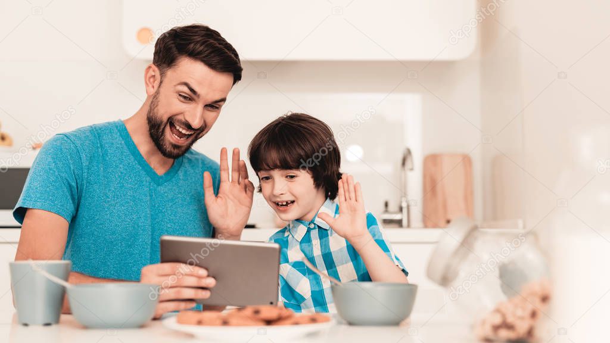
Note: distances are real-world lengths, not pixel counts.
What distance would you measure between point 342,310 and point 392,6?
1.94m

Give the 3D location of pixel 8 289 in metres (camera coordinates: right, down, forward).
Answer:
(-1.20, 0.48, 2.33)

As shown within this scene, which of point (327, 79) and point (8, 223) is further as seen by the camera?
point (327, 79)

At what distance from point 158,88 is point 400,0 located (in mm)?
1343

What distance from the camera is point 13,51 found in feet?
9.43

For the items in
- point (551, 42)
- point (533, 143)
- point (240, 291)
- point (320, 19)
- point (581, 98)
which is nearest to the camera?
point (240, 291)

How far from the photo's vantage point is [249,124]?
289cm

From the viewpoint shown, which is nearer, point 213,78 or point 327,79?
point 213,78

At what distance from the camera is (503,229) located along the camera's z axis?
2.19 ft

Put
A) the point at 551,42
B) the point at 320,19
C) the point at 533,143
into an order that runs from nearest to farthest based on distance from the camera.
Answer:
1. the point at 551,42
2. the point at 533,143
3. the point at 320,19

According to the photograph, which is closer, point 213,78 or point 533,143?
point 213,78

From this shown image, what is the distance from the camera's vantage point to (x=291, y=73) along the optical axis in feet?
9.55

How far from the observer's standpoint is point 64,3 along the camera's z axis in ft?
9.52

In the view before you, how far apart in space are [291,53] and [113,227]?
128 cm

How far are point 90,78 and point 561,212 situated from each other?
2.67 metres

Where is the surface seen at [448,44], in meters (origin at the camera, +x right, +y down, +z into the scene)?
(0.63, -0.56, 2.54)

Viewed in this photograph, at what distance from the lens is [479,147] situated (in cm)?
290

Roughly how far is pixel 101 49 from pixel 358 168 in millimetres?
1422

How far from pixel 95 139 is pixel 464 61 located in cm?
200

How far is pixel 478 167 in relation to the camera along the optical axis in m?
2.90

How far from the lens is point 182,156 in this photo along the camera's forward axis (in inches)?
68.6

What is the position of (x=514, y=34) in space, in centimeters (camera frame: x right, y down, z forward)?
(87, -57, 238)

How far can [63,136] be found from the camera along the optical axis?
151cm
